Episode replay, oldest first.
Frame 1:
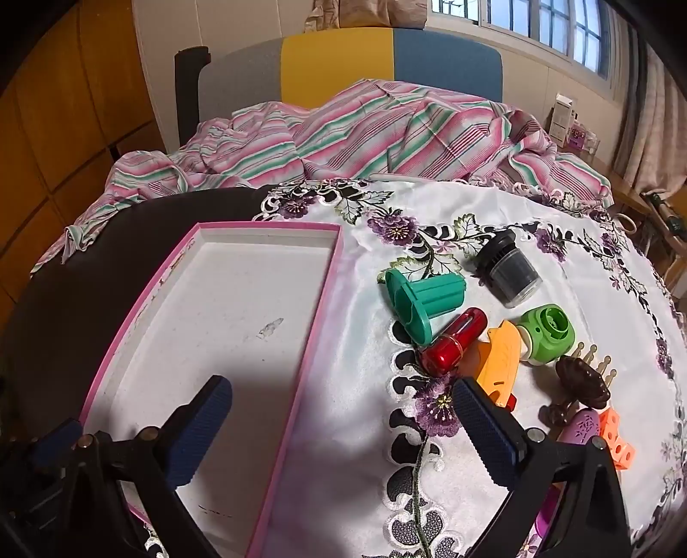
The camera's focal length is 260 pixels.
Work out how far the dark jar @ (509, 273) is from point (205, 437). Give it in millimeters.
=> 266 mm
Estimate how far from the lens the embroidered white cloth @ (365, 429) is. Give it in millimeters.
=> 169 mm
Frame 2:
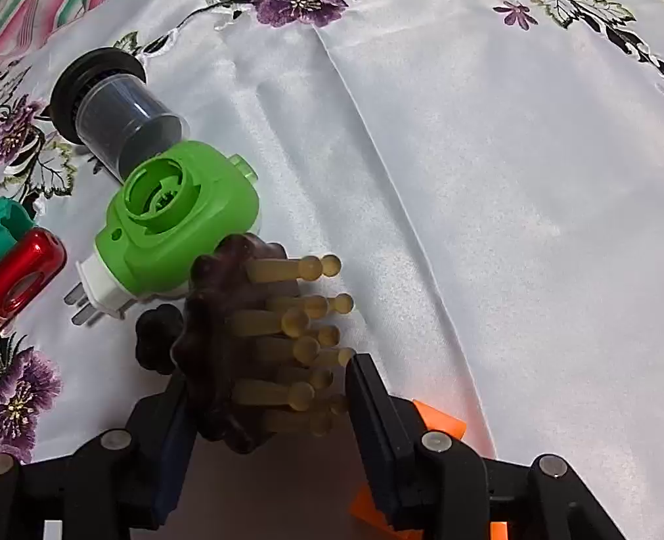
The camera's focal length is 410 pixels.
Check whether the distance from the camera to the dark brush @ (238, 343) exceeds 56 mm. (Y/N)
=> Y
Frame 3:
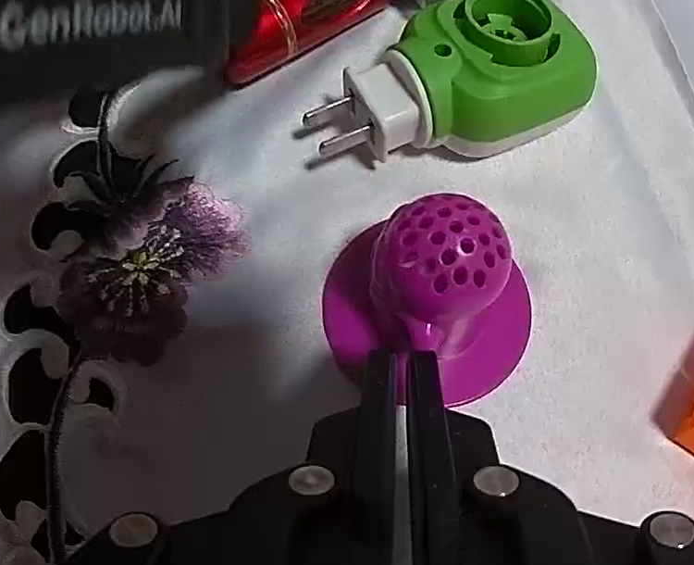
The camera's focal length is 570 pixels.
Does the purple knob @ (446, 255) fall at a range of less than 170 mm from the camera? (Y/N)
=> Y
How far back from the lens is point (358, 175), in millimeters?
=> 172 mm
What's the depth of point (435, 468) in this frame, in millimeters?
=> 85 mm
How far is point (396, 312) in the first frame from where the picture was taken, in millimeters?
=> 230 mm
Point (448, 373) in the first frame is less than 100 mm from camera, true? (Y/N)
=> N
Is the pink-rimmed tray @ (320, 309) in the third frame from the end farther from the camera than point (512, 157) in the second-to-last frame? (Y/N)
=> Y
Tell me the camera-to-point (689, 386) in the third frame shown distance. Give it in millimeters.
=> 145 mm
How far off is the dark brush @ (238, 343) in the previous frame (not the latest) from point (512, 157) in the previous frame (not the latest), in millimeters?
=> 144 mm
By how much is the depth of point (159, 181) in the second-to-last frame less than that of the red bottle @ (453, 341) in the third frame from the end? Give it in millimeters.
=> 47 mm
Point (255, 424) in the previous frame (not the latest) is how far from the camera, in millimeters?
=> 92 mm
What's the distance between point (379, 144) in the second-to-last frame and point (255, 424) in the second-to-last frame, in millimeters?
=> 130 mm
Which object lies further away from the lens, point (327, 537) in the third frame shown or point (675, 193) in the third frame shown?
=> point (675, 193) in the third frame shown
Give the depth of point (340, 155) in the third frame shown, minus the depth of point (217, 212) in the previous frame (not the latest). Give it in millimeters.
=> 40 mm
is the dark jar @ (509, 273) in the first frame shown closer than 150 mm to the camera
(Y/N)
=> N
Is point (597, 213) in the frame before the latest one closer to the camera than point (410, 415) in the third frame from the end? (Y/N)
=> Y
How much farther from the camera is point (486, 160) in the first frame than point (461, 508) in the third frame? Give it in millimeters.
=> 318 mm
